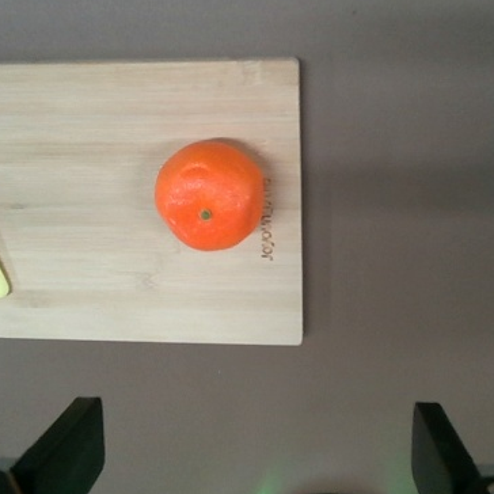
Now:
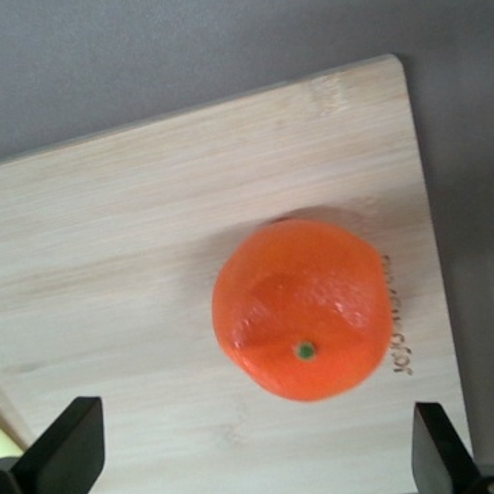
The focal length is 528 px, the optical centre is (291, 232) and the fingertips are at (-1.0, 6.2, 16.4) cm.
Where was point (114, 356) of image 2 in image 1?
[81, 209]
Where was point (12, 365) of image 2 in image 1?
[7, 202]
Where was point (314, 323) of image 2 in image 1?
[213, 200]
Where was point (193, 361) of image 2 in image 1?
[133, 223]
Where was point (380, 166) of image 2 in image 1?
[275, 122]
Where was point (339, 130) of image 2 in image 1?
[254, 95]
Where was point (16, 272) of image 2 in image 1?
[28, 137]
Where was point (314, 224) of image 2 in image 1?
[227, 146]
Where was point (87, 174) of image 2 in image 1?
[92, 84]
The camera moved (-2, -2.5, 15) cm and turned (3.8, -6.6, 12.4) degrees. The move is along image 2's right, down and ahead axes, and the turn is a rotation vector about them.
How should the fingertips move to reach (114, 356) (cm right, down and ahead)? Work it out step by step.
In image 1: (81, 209)
Lens distortion: small
With the camera's turn undone = (81, 209) rotated by (-3.8, 6.6, -12.4) degrees = (152, 282)
Disparity in y = 282 - 356 = -74 px
Pixels from centre = 282 - 232 = 50 px
Depth = (focal length × move down - pixels from centre × move ahead) / disparity = (528 × (-2.5) - 50 × 15) / (-74) = (-1320 - 750) / (-74) = -2070 / (-74) = 28.0 cm
Right of the camera = (x - centre x) × depth / focal length = (114 - 291) × 28.0 / 528 = -9.4 cm
Down from the camera = (y - centre y) × depth / focal length = (356 - 232) × 28.0 / 528 = 6.6 cm
Offset = (right, down, depth) - fingertips = (-9.4, 6.6, 28.0) - (-1.0, 6.2, 16.4) = (-8.4, 0.4, 11.6) cm
Between the fingers? no
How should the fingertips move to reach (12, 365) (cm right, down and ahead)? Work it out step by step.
In image 1: (7, 202)
Lens distortion: small
With the camera's turn undone = (7, 202) rotated by (-3.8, 6.6, -12.4) degrees = (84, 290)
Disparity in y = 290 - 365 = -75 px
Pixels from centre = 290 - 232 = 58 px
Depth = (focal length × move down - pixels from centre × move ahead) / disparity = (528 × (-2.5) - 58 × 15) / (-75) = (-1320 - 870) / (-75) = -2190 / (-75) = 29.2 cm
Right of the camera ≈ -15.6 cm
Down from the camera ≈ 7.5 cm
Offset = (right, down, depth) - fingertips = (-15.6, 7.5, 29.2) - (-1.0, 6.2, 16.4) = (-14.6, 1.3, 12.8) cm
Between the fingers? no
